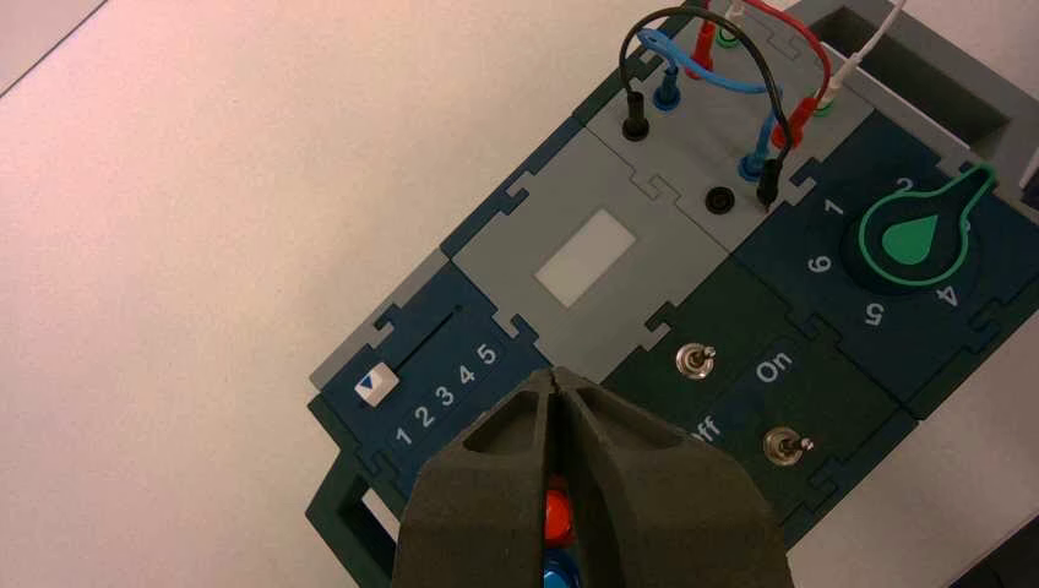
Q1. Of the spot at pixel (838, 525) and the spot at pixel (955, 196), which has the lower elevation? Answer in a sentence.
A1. The one that's lower is the spot at pixel (838, 525).

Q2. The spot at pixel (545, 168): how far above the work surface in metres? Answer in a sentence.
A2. Relative to the work surface, the height of the spot at pixel (545, 168) is 0.086 metres.

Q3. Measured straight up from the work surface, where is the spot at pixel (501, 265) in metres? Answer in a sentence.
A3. Relative to the work surface, the height of the spot at pixel (501, 265) is 0.085 metres.

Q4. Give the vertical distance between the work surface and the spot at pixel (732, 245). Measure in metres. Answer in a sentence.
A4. Relative to the work surface, the height of the spot at pixel (732, 245) is 0.086 metres.

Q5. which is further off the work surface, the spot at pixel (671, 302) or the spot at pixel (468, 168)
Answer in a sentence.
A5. The one that's higher is the spot at pixel (671, 302).

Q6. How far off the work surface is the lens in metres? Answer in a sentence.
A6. The lens's height over the work surface is 0.352 metres.

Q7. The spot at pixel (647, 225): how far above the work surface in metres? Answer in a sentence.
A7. Relative to the work surface, the height of the spot at pixel (647, 225) is 0.086 metres.

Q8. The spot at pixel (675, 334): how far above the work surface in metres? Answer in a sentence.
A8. Measured up from the work surface, the spot at pixel (675, 334) is at 0.086 metres.

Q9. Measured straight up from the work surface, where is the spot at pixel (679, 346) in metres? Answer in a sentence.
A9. The spot at pixel (679, 346) is 0.086 metres above the work surface.

